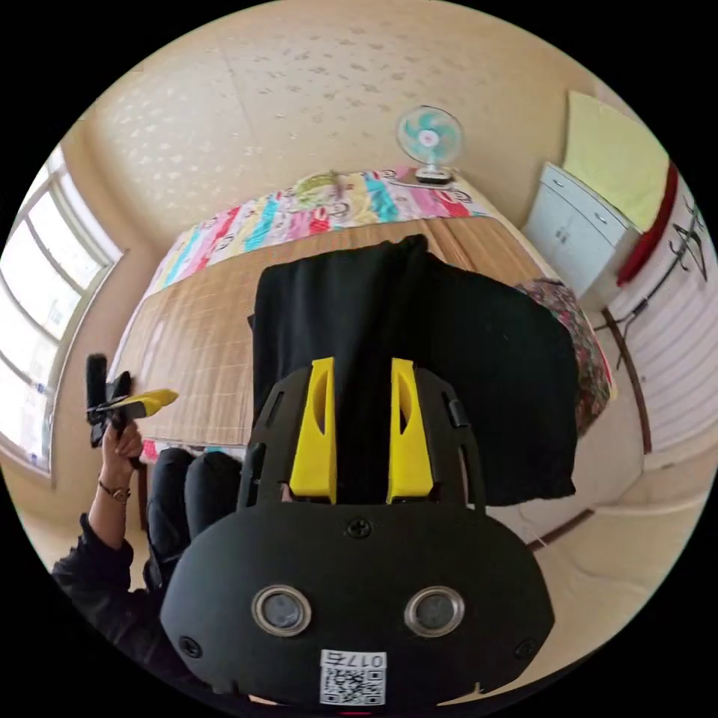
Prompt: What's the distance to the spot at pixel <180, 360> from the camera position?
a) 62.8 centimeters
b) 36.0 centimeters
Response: a)

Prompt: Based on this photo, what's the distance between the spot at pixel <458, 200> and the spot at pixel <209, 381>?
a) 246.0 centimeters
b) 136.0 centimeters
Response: b)

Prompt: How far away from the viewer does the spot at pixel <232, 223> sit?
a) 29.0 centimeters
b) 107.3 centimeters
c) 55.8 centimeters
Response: b)

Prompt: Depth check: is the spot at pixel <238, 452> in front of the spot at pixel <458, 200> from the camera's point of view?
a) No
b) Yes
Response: b)

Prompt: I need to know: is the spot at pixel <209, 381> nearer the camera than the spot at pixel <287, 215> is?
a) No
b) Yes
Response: b)

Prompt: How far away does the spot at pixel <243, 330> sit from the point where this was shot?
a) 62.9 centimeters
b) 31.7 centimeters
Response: a)

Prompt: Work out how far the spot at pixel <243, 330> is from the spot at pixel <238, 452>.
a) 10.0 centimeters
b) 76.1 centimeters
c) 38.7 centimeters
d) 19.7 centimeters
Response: c)

